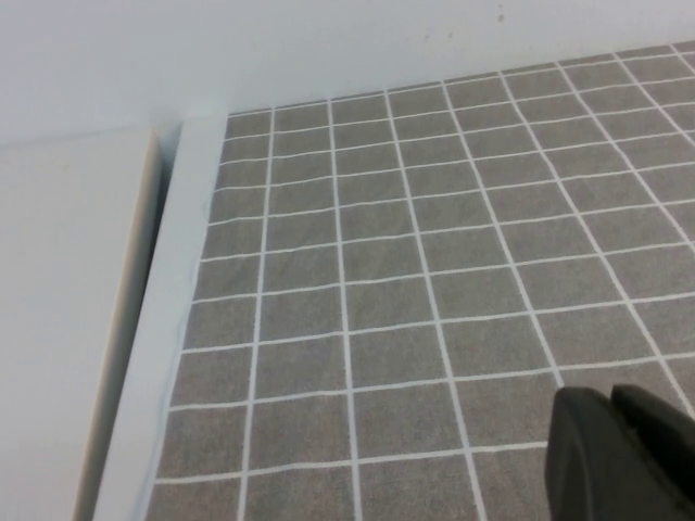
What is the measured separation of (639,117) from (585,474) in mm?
478

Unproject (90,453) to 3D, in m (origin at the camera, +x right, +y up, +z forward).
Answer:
(-0.134, -0.098, 0.351)

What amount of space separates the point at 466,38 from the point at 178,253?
0.306m

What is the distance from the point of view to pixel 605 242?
0.401 metres

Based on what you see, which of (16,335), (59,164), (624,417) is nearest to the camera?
(624,417)

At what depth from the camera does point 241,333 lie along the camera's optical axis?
38.8 cm

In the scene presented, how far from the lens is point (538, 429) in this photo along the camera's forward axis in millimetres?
312

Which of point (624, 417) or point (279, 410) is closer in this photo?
point (624, 417)

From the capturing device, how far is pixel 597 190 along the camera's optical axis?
0.440 meters

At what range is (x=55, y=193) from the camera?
546 millimetres

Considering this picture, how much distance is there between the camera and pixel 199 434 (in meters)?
0.338

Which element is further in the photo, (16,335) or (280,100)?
(280,100)

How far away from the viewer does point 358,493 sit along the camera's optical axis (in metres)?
0.301

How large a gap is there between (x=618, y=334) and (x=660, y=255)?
7.0 cm

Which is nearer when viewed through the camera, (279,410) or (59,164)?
(279,410)

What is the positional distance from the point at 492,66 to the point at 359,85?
0.385 ft

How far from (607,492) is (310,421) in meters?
0.266

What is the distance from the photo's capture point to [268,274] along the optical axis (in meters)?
0.426

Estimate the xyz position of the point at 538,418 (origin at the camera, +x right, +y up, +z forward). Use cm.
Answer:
(9.3, -7.2, 31.7)

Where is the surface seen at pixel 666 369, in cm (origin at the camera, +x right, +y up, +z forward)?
(15.9, -5.0, 32.6)

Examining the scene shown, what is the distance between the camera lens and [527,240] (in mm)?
413

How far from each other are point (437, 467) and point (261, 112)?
0.395 metres

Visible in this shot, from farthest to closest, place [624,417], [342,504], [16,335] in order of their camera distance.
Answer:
[16,335] > [342,504] > [624,417]
